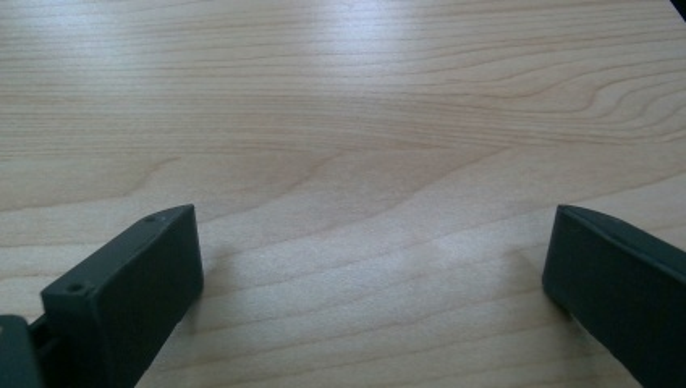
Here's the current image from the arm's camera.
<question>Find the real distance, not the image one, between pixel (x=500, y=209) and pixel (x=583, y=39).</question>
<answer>8.8 cm</answer>
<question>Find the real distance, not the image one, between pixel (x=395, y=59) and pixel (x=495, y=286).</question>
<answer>8.8 cm</answer>
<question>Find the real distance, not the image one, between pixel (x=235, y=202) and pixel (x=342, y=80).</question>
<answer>5.9 cm</answer>
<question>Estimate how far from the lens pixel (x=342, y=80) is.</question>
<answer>12.9 cm</answer>
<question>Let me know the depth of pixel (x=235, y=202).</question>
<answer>10.7 cm</answer>
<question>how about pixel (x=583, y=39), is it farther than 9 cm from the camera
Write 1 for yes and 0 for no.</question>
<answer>1</answer>
